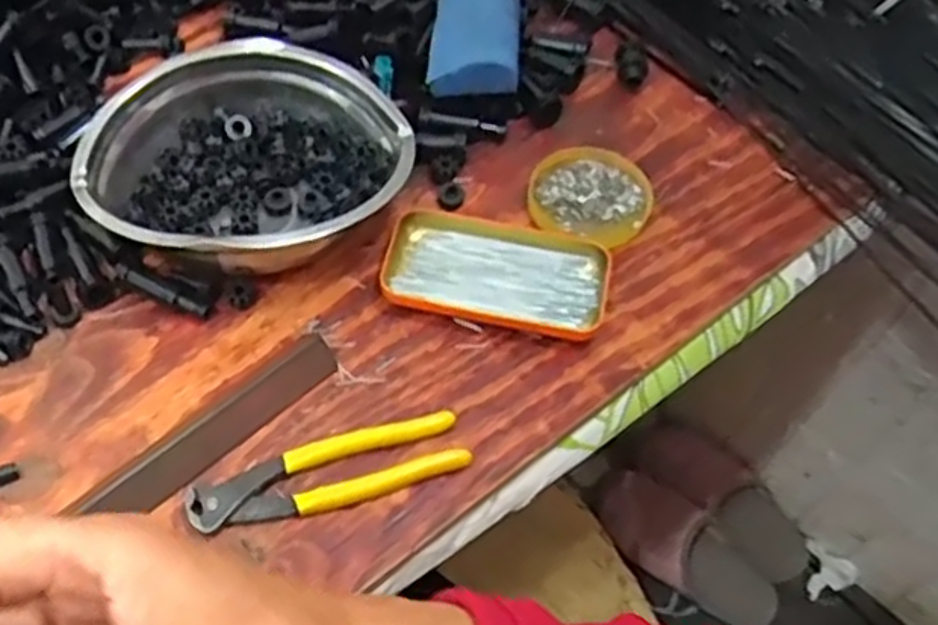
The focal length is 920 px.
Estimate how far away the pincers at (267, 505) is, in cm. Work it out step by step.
Endpoints: (188, 523), (467, 450)
Actual size ≈ 16.9 cm
Size in pixels = √((467 - 188)² + (523 - 450)²) = 288 px
Depth = focal length · actual size / size in pixels = 920 · 16.9 / 288 = 54.0 cm
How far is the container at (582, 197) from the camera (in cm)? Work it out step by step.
Endpoints: (526, 197), (654, 197)
Actual size ≈ 9.0 cm
Size in pixels = 654 - 526 = 128 px
Depth = focal length · actual size / size in pixels = 920 · 9.0 / 128 = 64.7 cm
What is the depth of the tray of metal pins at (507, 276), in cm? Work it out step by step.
Endpoints: (386, 251), (607, 295)
Actual size ≈ 14.8 cm
Size in pixels = √((607 - 386)² + (295 - 251)²) = 225 px
Depth = focal length · actual size / size in pixels = 920 · 14.8 / 225 = 60.5 cm
